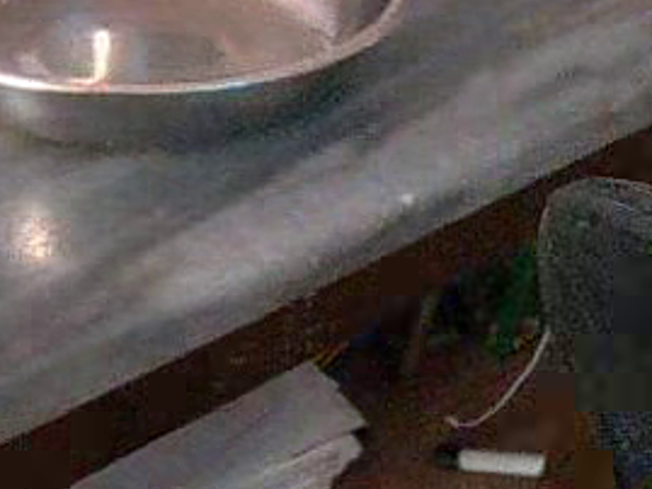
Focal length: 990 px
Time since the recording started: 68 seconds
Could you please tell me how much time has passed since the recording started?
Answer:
68 seconds have passed since the recording started.
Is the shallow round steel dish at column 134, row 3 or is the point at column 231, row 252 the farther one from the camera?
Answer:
The shallow round steel dish at column 134, row 3.
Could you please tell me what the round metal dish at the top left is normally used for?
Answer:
Holding or serving food
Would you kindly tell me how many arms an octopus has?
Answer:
Eight arms
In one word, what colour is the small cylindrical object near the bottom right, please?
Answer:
White
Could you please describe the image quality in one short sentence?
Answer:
The image is blurry and grainy, with dim lighting in the lower part.
